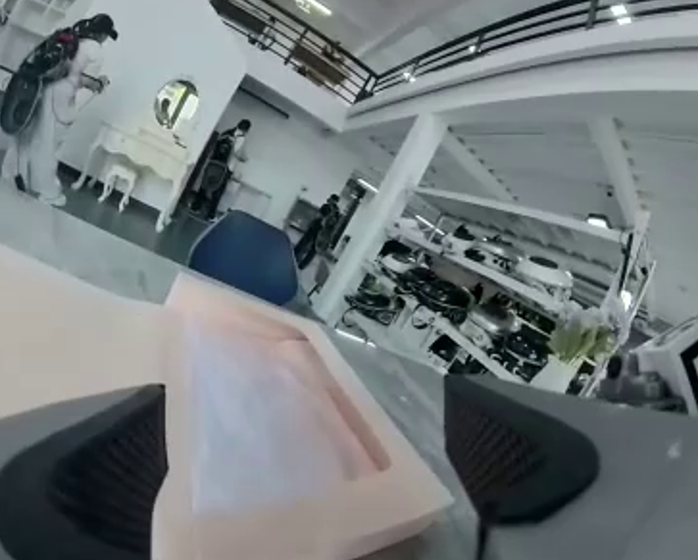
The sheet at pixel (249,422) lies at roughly 0.253 meters from the camera.
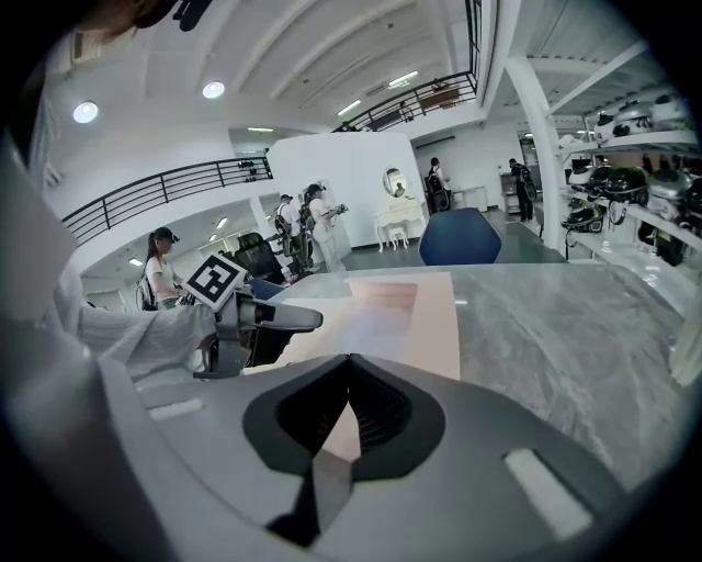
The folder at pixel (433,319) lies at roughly 0.212 meters from the camera.
